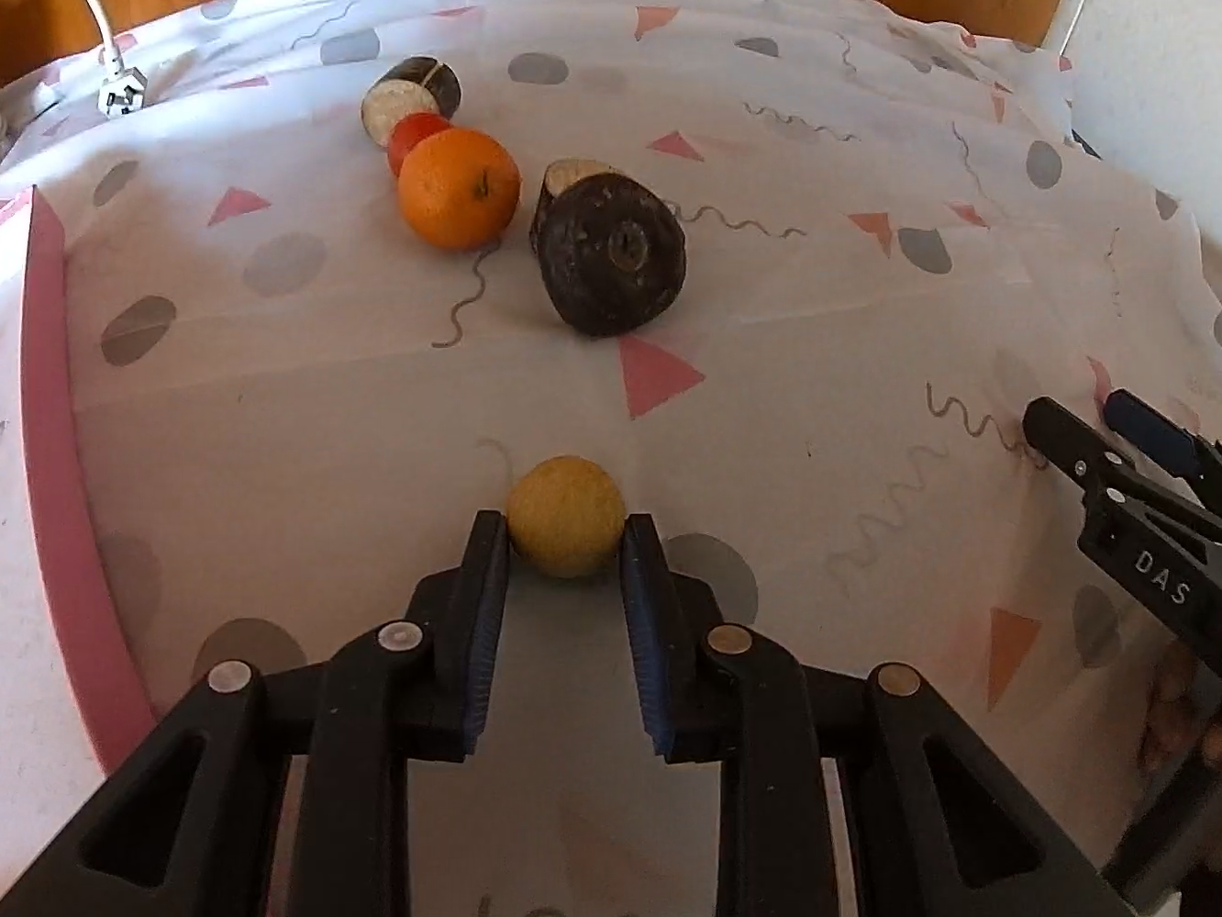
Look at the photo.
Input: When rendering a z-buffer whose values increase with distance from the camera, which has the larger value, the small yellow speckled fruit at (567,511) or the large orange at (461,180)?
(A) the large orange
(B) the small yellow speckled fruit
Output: A
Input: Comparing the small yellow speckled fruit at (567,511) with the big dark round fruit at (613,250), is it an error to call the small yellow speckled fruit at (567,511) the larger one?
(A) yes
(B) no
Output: A
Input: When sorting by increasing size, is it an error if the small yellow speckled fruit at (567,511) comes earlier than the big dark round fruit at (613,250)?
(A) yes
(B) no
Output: B
